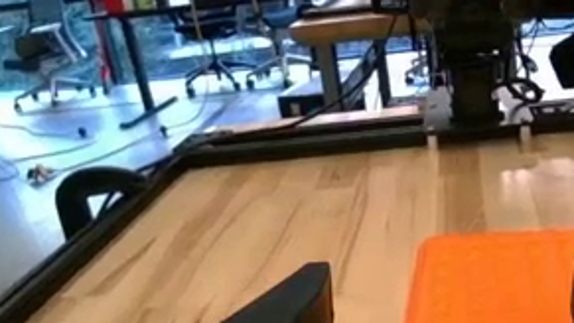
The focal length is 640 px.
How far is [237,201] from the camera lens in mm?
689

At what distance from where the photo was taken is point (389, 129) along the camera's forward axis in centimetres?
79.1

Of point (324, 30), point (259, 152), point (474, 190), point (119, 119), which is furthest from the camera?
point (119, 119)

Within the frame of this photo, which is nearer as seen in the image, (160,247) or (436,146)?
(160,247)

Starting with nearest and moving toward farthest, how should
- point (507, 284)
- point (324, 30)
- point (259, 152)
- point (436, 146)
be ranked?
point (507, 284)
point (436, 146)
point (259, 152)
point (324, 30)

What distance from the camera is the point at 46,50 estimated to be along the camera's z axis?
489.6cm

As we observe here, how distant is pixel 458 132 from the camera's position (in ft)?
2.37

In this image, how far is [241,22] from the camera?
404.0 cm

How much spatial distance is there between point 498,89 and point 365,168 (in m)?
0.20

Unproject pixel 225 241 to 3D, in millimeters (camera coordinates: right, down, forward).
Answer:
(-53, 73, 600)

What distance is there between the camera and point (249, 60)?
4130 mm

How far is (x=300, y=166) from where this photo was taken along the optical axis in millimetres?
754

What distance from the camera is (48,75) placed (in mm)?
4951

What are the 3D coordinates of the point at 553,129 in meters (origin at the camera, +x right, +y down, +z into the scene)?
(0.309, -0.038, 0.704)

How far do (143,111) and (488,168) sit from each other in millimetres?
3943

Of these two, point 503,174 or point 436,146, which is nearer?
point 503,174

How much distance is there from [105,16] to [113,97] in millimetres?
718

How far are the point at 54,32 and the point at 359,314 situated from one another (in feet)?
15.79

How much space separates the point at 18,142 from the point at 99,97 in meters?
0.86

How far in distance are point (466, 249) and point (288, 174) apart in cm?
39.5

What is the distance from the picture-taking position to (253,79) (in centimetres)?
409.9

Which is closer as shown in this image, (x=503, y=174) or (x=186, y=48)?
(x=503, y=174)

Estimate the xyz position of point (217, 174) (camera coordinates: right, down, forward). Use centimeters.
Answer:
(-7.8, 1.6, 78.7)
